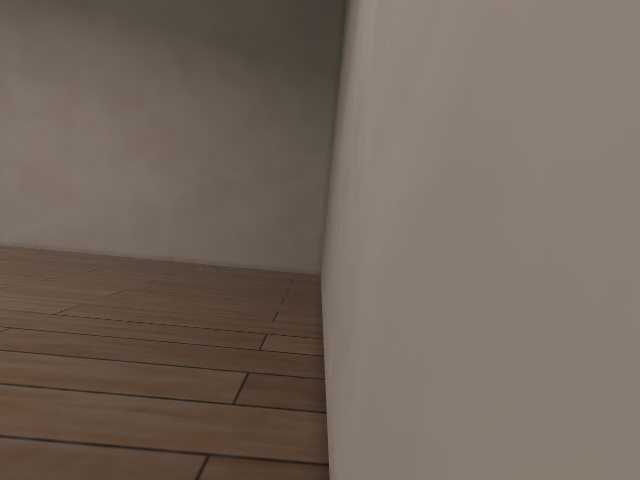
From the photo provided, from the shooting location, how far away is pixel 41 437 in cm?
49.8

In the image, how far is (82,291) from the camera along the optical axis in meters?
1.36

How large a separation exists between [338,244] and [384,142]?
48.7 cm

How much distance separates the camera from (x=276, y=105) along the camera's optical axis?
7.927 ft

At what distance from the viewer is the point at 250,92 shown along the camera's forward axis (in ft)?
7.91

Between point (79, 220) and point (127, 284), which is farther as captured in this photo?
point (79, 220)

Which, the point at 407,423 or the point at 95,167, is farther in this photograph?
the point at 95,167

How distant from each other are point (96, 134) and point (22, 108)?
62.2 cm

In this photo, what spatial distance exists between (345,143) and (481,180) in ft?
2.61

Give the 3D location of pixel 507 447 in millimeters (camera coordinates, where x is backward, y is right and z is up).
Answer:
(-78, 49, -54)

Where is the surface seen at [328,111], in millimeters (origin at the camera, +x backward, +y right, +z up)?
(-2420, 69, 1041)

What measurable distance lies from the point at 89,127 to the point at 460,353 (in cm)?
314.6

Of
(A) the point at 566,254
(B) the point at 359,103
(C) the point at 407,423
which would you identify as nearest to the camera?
(A) the point at 566,254

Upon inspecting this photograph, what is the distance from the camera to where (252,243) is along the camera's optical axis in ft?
8.08

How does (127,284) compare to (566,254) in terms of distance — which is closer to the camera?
(566,254)

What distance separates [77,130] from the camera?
2417 millimetres

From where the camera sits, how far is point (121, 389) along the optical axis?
651mm

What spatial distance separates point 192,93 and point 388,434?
279.1cm

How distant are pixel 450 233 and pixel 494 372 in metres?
0.06

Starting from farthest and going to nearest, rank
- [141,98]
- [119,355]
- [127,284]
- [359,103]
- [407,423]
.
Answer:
[141,98], [127,284], [119,355], [359,103], [407,423]

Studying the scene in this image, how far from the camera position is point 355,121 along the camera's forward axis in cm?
60.6

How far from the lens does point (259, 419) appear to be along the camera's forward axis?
595mm

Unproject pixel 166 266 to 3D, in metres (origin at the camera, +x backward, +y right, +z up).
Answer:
(-2.202, -1.131, -0.195)
